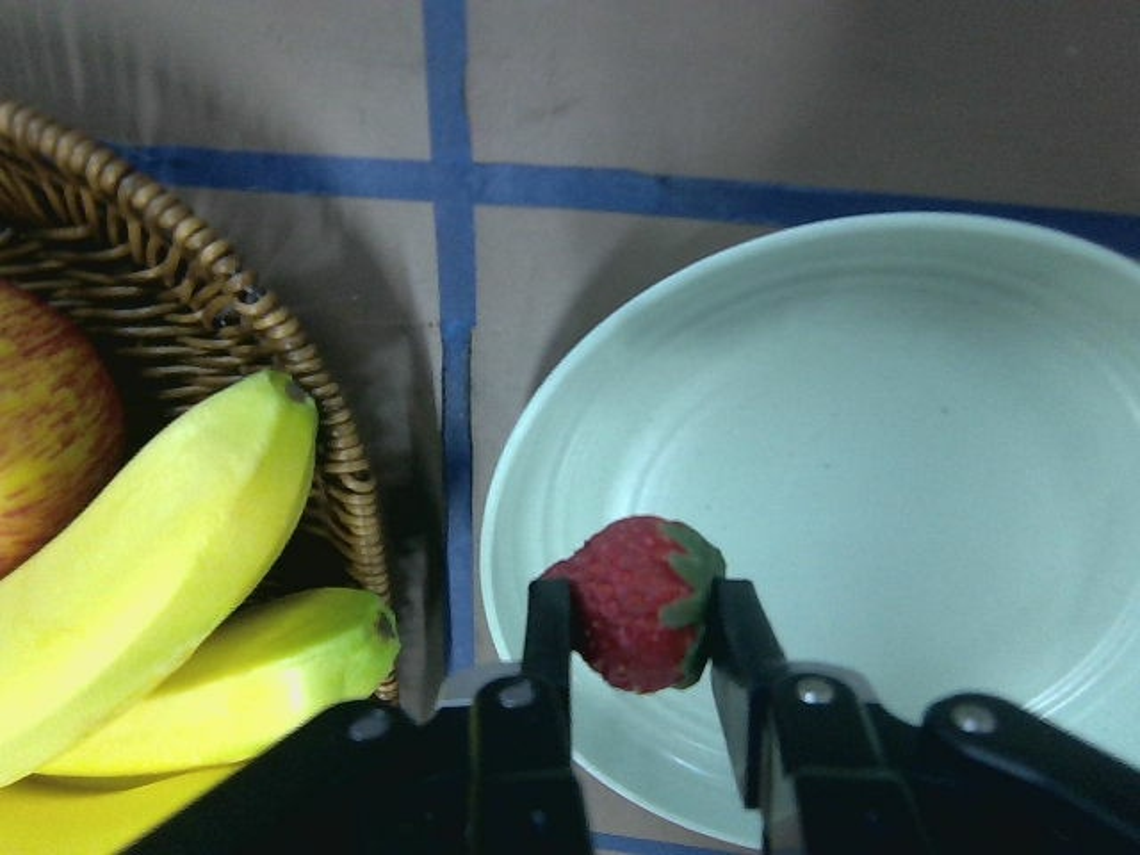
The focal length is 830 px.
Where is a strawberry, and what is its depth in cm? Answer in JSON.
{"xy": [643, 574], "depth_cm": 14.3}
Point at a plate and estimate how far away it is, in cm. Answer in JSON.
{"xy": [884, 405], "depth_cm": 20.3}
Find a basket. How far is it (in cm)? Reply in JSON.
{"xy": [97, 239], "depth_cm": 20.2}
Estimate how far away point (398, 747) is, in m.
0.10
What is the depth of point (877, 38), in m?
0.17
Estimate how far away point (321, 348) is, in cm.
22.2
